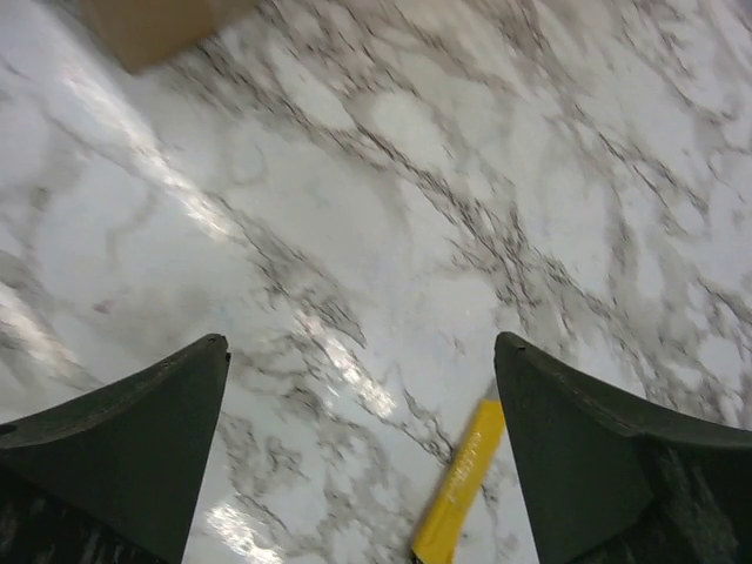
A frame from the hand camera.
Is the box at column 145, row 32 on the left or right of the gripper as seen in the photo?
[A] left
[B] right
A

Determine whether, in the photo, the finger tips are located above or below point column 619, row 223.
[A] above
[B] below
B

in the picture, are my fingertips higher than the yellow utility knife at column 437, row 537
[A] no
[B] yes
B

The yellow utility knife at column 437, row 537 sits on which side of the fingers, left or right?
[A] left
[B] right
B

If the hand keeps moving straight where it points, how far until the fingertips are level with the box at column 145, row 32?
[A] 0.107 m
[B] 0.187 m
B

